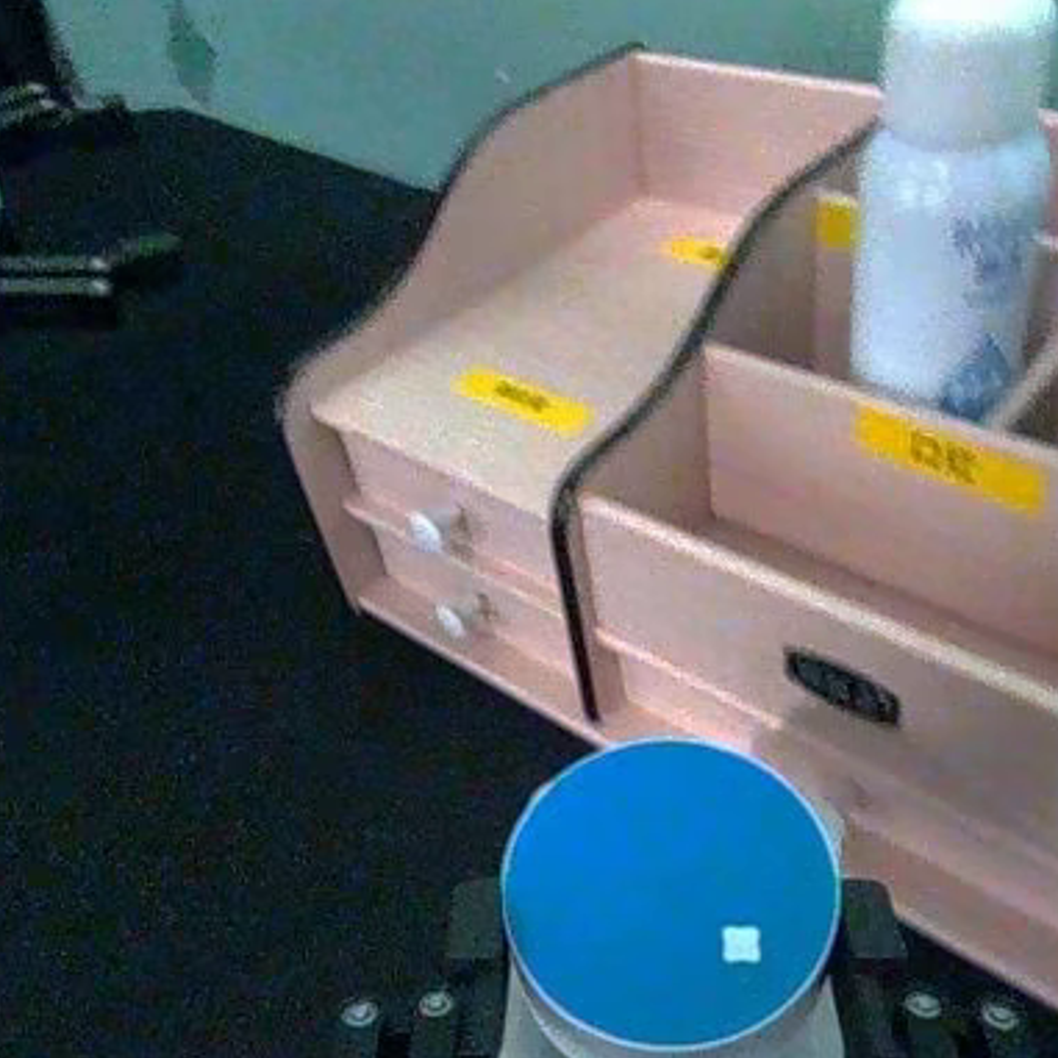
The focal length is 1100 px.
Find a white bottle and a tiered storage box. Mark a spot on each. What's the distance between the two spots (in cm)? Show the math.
White bottle: pixel (953, 184), depth ≈ 24.2 cm
Tiered storage box: pixel (962, 576), depth ≈ 28.8 cm
Difference across the image ≈ 8.9 cm
Depth difference = 28.8 - 24.2 = 4.6 cm
Straight-line distance = sqrt(difference across the image^2 + depth difference^2) = sqrt(8.9^2 + 4.6^2) = 10.0 cm
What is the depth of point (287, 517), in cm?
43.8
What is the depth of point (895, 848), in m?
0.29
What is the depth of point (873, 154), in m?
0.26
